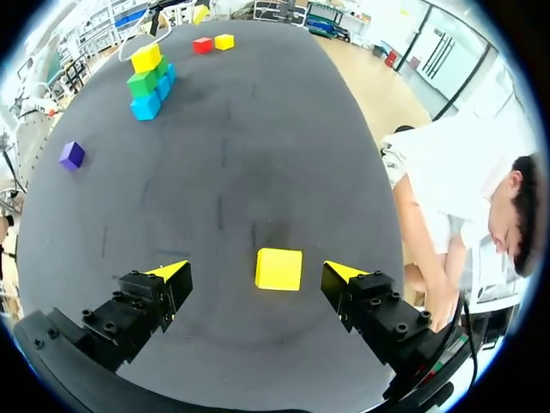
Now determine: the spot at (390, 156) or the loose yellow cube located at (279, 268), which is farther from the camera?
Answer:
The spot at (390, 156)
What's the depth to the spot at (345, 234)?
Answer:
Approx. 0.17 m
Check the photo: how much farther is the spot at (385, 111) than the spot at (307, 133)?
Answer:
Approx. 1.34 m
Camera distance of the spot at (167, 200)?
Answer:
Approx. 0.16 m
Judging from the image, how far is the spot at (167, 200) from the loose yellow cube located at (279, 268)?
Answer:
Approx. 0.12 m
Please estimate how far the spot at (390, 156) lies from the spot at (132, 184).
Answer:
Approx. 0.74 m
